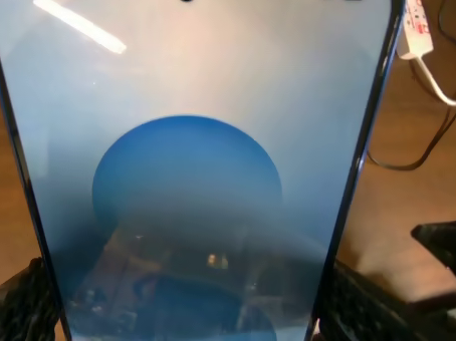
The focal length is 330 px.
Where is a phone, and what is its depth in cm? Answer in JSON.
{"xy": [191, 88], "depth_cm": 6.5}
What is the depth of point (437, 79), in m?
0.61
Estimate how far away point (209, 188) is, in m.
0.07
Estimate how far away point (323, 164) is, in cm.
7.1
